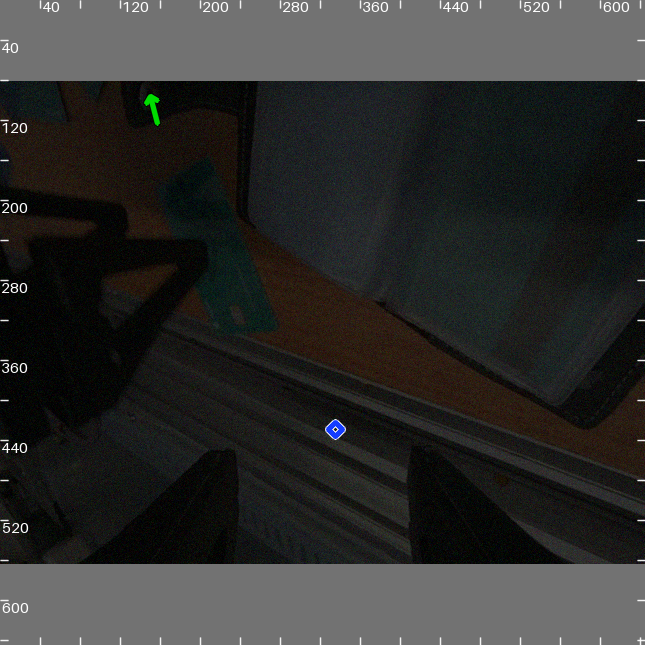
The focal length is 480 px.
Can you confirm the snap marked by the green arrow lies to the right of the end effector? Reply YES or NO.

NO

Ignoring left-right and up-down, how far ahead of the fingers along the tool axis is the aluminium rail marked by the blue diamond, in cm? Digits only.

11.5

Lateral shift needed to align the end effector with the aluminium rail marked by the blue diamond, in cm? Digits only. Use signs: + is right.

0.6

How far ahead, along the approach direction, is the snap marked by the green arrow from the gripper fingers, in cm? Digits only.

10.2

